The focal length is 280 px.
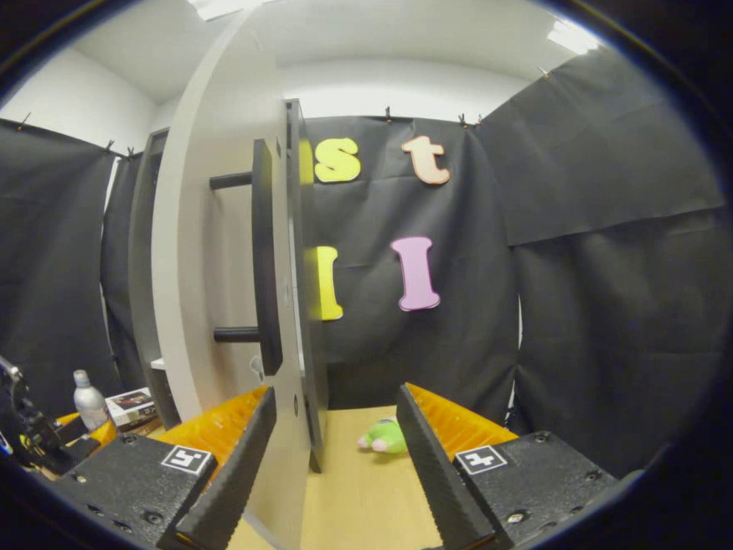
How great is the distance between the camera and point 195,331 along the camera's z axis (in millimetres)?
92

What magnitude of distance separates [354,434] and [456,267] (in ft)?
2.17

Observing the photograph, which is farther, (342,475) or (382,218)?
(382,218)

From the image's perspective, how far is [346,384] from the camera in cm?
81.9

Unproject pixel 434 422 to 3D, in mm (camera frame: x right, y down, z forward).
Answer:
(31, 69, 95)

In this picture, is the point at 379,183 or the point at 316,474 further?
the point at 379,183

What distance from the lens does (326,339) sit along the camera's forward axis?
820 mm

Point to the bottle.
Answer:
(89, 400)

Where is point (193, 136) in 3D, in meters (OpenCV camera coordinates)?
(-0.075, -0.073, 0.086)

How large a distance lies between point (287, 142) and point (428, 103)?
95.2 cm

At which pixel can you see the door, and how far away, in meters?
(206,254), 0.108 meters

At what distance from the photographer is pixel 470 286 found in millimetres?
871

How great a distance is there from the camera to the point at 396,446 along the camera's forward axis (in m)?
0.45

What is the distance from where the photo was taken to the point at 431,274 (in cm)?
86.7

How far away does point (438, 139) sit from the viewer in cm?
93.3

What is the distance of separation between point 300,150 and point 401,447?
69.0 cm

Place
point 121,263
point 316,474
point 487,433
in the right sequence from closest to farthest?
point 487,433, point 316,474, point 121,263

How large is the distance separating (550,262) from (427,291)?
0.44 metres

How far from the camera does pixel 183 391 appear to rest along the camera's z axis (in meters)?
0.08
